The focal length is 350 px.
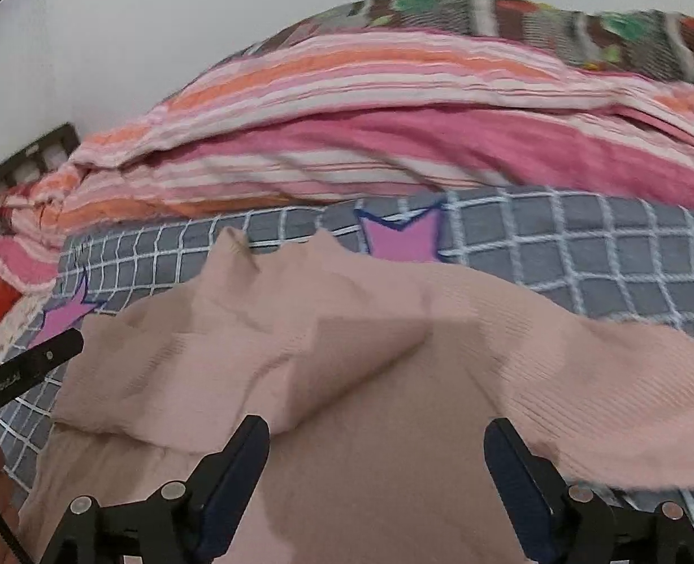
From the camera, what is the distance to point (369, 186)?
32.1cm

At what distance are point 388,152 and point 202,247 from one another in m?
0.21

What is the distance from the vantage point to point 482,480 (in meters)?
0.13

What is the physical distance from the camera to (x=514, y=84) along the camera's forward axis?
0.25 meters

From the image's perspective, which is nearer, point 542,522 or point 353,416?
point 542,522

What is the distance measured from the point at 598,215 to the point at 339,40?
0.32 metres

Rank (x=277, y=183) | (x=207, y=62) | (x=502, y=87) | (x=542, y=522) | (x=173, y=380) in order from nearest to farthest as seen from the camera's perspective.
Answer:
(x=542, y=522)
(x=173, y=380)
(x=502, y=87)
(x=277, y=183)
(x=207, y=62)

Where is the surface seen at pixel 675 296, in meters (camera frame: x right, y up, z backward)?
(0.248, 0.001, -0.177)

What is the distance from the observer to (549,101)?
238 millimetres

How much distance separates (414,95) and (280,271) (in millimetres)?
194

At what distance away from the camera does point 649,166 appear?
8.16 inches

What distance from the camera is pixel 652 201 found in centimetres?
20.4

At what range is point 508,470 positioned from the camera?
72mm

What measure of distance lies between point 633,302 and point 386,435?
7.84 inches

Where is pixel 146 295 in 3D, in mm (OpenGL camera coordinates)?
(-237, -8, -362)

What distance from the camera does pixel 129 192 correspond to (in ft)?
1.39

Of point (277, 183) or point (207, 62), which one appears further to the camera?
point (207, 62)

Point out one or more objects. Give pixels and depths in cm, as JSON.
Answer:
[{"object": "blanket", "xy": [625, 240], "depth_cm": 20.9}]
